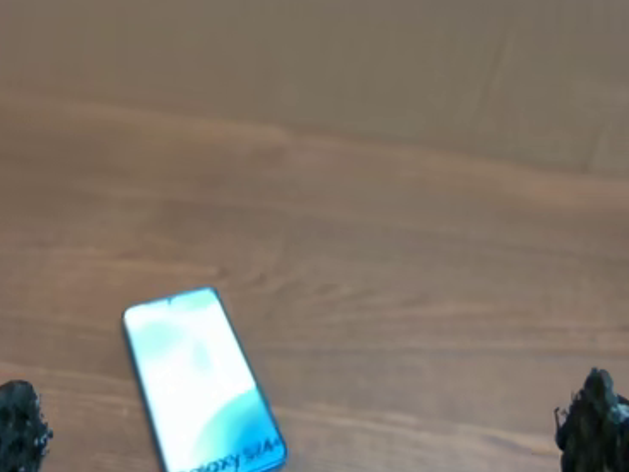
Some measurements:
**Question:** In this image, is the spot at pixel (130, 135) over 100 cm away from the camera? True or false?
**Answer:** false

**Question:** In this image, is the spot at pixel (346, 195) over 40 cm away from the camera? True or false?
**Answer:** true

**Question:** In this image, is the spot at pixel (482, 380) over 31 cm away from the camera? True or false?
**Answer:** true

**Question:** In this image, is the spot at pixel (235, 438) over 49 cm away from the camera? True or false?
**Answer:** false

